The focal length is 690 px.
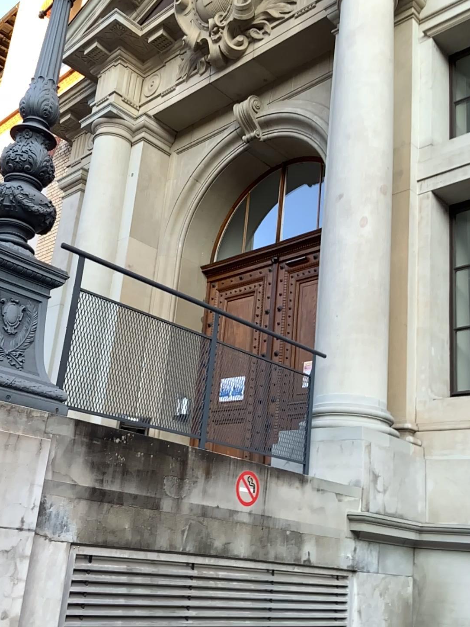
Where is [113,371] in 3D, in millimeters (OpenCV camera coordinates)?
(-692, 334, 3916)

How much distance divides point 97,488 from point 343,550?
6.65 ft

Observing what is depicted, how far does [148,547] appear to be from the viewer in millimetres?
3422

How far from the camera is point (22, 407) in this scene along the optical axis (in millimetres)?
3017

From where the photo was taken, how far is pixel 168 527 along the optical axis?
139 inches

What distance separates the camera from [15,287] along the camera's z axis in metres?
3.37

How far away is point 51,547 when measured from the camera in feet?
9.87

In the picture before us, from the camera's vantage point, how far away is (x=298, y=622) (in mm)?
4128

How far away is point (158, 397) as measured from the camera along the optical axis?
13.7 feet

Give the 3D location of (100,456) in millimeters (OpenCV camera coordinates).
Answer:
(-638, 677, 3254)

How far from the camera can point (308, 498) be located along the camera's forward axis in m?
4.33

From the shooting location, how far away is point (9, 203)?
356cm

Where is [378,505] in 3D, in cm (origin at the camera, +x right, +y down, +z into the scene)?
(104, 139, 496)
